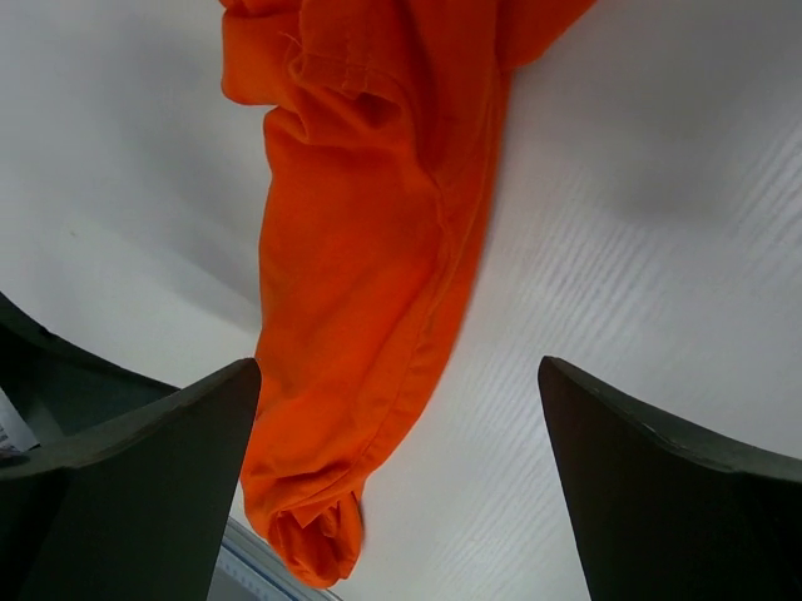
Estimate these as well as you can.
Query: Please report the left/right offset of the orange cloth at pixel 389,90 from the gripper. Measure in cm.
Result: 0.3 to the left
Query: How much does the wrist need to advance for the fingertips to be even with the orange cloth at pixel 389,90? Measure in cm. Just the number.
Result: 6.0
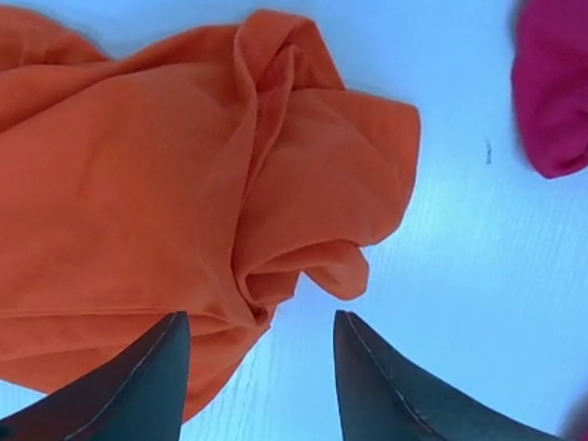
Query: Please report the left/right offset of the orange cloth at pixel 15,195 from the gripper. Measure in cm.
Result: 12.2 to the left
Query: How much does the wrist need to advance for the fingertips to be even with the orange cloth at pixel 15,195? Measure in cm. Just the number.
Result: 12.1
